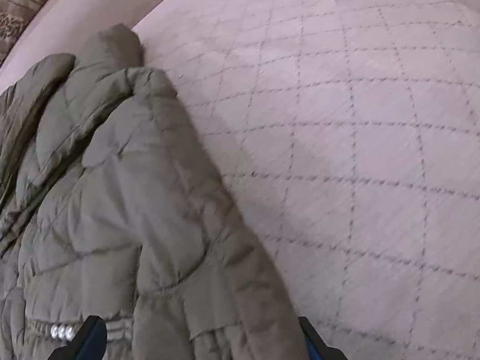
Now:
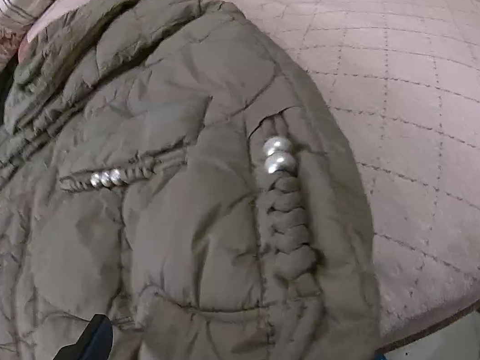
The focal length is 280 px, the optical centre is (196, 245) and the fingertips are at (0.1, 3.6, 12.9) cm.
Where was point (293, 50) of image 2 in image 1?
[236, 134]
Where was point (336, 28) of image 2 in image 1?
[287, 89]
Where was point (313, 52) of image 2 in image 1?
[261, 137]
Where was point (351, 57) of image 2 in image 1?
[307, 143]
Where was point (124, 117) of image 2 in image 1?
[67, 253]
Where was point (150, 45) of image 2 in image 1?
[84, 136]
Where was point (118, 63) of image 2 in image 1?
[57, 161]
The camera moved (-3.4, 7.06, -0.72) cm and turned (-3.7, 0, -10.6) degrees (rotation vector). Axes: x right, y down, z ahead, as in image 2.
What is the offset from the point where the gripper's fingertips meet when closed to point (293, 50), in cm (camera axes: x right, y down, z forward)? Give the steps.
Match in image 1: (236, 134)
Lens distortion: too large to triangulate
Estimated depth ≈ 15.2 cm
Right of the camera ≈ 6.9 cm
Down from the camera ≈ -13.7 cm
From the fingertips = (right, down, depth) - fingertips = (6.9, -13.7, 15.2) - (0.1, 3.6, 12.9) = (6.8, -17.3, 2.3) cm
Between the fingers? no
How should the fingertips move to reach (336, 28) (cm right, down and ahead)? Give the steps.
Match in image 1: (287, 89)
Lens distortion: too large to triangulate
Estimated depth ≈ 13.5 cm
Right of the camera ≈ 10.0 cm
Down from the camera ≈ -15.4 cm
From the fingertips = (right, down, depth) - fingertips = (10.0, -15.4, 13.5) - (0.1, 3.6, 12.9) = (9.9, -19.0, 0.6) cm
Between the fingers? no
